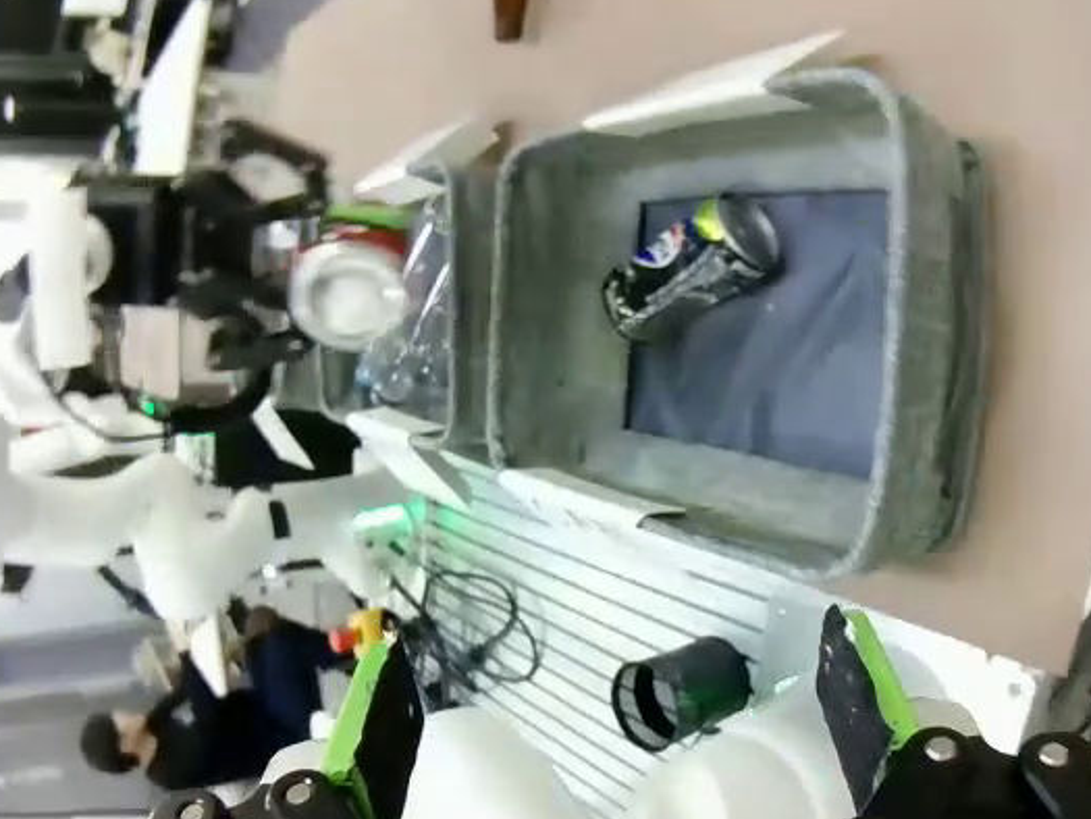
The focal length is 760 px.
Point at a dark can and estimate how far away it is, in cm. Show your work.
Location: (707, 260)
Opposite edges: (669, 230), (710, 307)
Span in the image = √((710 − 669)² + (307 − 230)²) = 87 px
Actual span ≈ 5.3 cm
Depth = focal length × actual span / span in the image = 760 × 5.3 / 87 = 46.3 cm
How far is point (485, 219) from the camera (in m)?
0.540
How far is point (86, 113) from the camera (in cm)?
398.6
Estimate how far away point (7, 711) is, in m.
3.621
